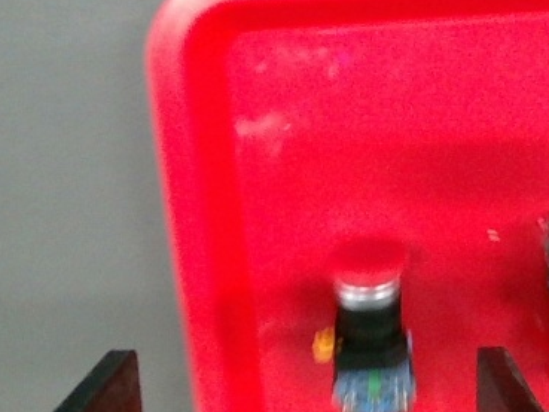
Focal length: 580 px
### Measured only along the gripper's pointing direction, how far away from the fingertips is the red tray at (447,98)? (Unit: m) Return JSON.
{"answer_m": 0.093}

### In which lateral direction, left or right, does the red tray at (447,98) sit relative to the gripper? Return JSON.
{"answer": "right"}

